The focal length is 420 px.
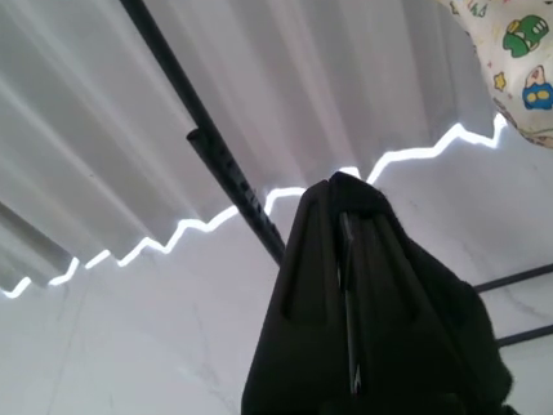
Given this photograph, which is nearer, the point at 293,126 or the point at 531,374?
the point at 531,374

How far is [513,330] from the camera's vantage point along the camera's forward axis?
946 millimetres

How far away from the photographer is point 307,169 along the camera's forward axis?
1.428m

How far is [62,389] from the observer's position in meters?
1.307

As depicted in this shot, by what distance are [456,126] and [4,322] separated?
173.1 cm

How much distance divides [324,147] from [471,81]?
1.603 feet

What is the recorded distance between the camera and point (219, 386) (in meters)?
1.137

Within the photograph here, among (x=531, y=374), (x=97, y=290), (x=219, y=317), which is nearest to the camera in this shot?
(x=531, y=374)

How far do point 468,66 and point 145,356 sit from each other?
4.219ft

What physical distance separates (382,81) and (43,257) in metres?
1.306

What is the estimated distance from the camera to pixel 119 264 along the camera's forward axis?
154.6cm

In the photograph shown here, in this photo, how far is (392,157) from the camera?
1400 mm

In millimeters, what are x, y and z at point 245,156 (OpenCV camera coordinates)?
(-98, -163, 1353)

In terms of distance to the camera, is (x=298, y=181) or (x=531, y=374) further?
(x=298, y=181)

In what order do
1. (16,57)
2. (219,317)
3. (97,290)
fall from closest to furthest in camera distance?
(16,57)
(219,317)
(97,290)

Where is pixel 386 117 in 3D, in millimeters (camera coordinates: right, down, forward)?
(348, -286, 1324)

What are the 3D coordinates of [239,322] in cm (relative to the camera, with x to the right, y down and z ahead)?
(-10.8, 33.4, 123.4)

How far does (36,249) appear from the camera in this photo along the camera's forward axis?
1.518 m

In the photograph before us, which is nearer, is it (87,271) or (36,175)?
(36,175)

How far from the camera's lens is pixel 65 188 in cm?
135.4

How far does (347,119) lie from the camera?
1.305m

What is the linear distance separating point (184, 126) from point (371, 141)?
0.596 m

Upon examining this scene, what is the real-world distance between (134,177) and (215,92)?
404mm
